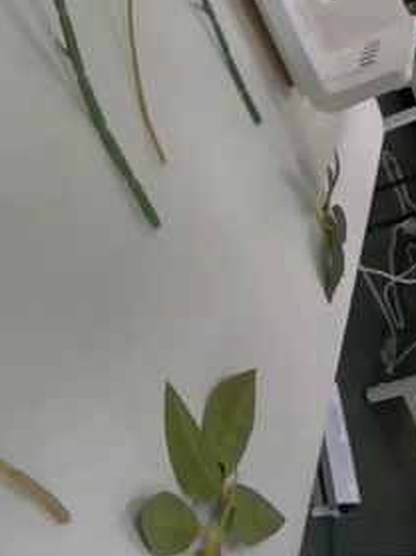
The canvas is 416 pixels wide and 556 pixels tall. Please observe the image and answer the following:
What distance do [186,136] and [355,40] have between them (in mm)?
487

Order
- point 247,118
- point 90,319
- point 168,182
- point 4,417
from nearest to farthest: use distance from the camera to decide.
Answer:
1. point 4,417
2. point 90,319
3. point 168,182
4. point 247,118

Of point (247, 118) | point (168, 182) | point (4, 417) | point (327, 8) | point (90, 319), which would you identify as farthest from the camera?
point (327, 8)

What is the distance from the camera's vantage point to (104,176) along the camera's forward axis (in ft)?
1.42

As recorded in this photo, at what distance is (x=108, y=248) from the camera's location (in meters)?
0.42

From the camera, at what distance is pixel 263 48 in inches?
29.37

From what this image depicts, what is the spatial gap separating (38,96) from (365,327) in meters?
2.94

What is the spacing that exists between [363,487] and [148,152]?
2.48 meters

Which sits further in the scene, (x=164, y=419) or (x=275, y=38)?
(x=275, y=38)

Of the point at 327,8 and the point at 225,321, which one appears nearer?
the point at 225,321

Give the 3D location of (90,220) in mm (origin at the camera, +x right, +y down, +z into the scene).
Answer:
(-60, -30, 408)

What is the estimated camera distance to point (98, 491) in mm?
357

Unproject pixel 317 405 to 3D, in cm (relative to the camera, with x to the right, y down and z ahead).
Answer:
(8.4, 9.5, 60.3)

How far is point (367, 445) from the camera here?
2.90 m

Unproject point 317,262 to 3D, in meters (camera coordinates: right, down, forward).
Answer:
(0.099, -0.015, 0.702)

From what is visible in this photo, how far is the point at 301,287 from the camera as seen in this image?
25.50 inches

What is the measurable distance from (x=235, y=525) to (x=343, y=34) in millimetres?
687

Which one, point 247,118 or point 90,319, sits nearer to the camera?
point 90,319

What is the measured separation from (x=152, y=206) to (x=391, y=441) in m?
2.88

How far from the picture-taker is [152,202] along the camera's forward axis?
470 mm

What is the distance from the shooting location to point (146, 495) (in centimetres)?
38.6

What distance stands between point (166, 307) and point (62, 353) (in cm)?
9.9

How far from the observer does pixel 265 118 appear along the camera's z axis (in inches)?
27.22
